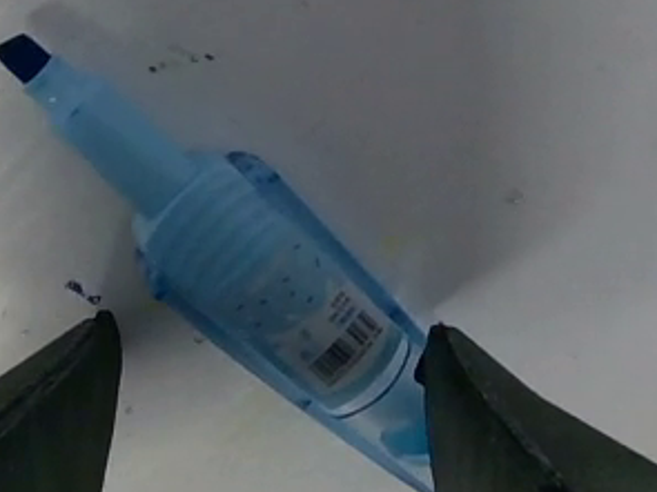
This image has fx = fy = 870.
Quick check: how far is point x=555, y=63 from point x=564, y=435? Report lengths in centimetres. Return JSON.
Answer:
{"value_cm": 6.7}
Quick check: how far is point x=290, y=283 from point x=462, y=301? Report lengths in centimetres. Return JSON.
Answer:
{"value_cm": 3.8}
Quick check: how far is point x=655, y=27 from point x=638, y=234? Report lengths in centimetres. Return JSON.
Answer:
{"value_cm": 3.9}
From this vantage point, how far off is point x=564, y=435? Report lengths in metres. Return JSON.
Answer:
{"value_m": 0.096}
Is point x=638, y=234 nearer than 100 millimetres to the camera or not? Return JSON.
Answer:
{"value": false}
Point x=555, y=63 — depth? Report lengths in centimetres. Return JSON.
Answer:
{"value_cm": 14.0}
